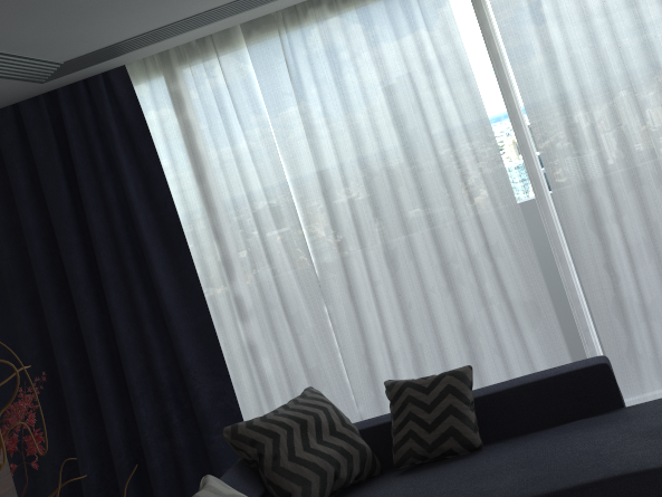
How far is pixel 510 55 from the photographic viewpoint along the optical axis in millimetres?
4858

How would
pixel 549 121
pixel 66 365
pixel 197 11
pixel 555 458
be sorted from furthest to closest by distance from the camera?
pixel 66 365 → pixel 549 121 → pixel 197 11 → pixel 555 458

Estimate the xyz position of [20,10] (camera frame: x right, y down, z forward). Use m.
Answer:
(-1.19, -0.91, 3.72)

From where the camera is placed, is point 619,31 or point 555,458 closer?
point 555,458

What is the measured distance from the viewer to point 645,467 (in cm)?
352

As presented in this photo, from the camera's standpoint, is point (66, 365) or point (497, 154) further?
point (66, 365)

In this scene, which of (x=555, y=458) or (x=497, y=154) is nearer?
(x=555, y=458)

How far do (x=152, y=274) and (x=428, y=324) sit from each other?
58.0 inches

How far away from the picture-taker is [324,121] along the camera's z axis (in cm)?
515

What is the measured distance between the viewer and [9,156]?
17.8 feet

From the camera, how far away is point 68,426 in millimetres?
5566

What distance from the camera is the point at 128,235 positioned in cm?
538

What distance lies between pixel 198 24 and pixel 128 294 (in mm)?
1528

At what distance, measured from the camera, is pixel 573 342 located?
5089mm

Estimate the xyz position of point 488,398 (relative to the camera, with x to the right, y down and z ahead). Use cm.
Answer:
(70, 65, 445)

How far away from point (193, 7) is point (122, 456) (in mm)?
2433

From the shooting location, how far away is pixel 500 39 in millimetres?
5069

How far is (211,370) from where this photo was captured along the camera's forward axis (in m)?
5.34

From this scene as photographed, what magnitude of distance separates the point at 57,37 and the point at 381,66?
1.63m

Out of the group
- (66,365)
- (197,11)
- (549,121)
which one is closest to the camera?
(197,11)

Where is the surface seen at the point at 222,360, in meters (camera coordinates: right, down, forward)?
(-0.56, 0.57, 5.32)

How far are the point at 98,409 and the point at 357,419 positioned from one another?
1.42 meters

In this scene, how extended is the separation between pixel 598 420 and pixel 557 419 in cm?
27
